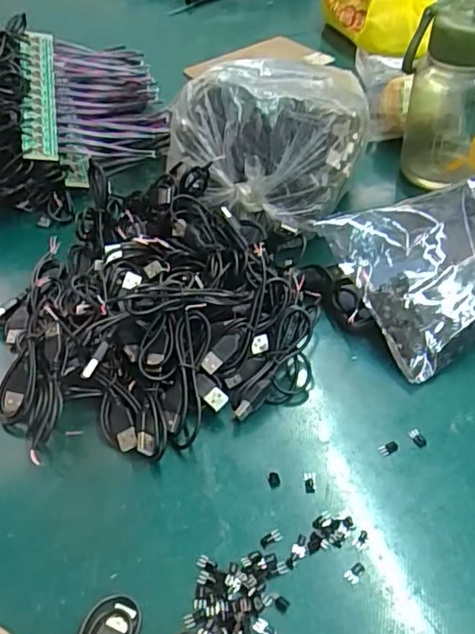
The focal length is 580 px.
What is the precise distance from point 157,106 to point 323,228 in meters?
0.295

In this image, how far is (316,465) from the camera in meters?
0.370

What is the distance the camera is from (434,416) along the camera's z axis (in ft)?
1.289

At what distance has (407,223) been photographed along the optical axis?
449mm

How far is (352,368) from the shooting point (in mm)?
432

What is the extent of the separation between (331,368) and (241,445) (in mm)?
93

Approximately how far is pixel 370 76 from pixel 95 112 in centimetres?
29.3

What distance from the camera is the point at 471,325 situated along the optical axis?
414 mm

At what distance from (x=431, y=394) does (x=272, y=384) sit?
4.37 inches

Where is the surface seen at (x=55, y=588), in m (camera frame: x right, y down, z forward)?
(-0.100, 0.150, 0.316)

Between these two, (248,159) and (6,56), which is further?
(6,56)

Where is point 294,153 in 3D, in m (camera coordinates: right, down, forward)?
(0.046, -0.130, 0.468)

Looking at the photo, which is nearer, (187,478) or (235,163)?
(187,478)

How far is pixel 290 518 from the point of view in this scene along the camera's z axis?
345 mm

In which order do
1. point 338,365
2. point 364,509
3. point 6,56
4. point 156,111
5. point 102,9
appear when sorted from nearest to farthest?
point 364,509 < point 338,365 < point 6,56 < point 156,111 < point 102,9

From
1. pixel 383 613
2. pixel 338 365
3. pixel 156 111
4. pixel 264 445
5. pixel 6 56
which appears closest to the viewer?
pixel 383 613

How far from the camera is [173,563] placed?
32.7cm

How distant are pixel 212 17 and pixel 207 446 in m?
0.879

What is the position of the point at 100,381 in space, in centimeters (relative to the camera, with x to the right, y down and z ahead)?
(-9.5, 4.5, 39.9)

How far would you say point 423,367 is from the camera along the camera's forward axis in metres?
0.413

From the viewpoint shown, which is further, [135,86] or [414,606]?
[135,86]

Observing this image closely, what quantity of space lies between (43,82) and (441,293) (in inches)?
17.48

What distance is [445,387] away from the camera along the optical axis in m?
0.411
